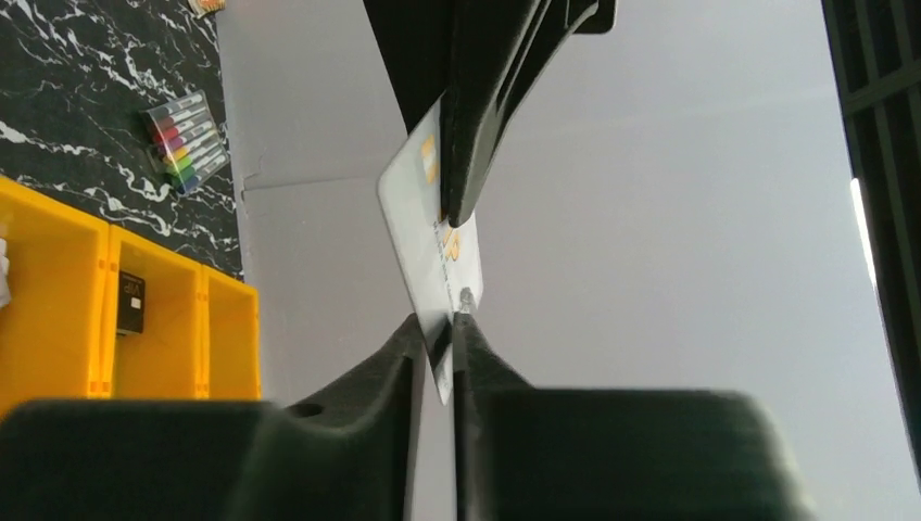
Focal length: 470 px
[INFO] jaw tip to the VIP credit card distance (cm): 3
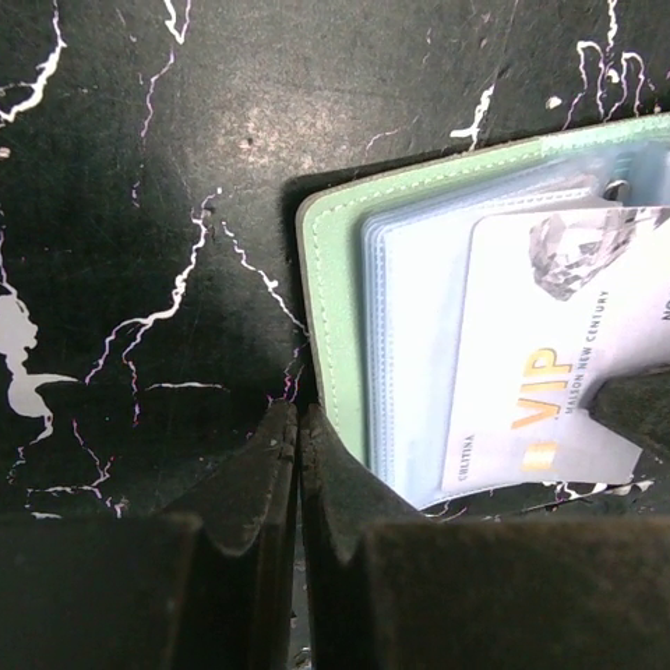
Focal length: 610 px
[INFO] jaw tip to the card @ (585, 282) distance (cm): 7
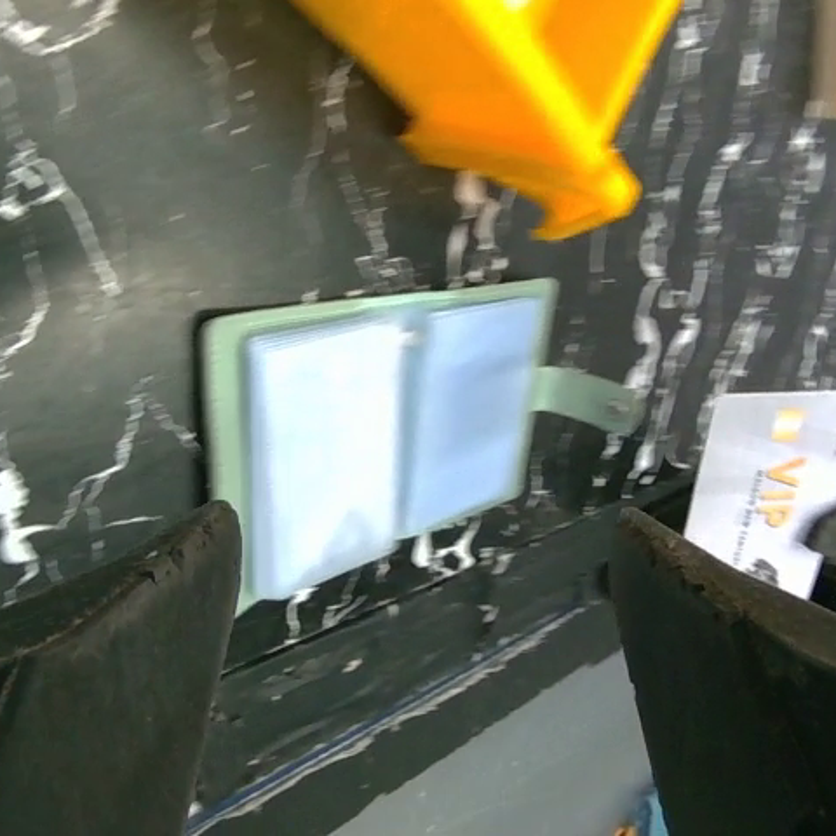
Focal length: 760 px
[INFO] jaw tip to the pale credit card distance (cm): 14
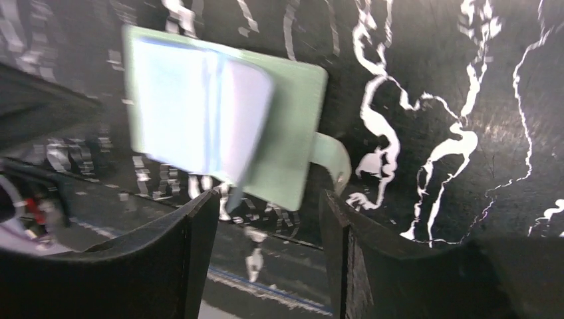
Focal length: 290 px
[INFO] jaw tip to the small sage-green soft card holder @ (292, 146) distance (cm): 6
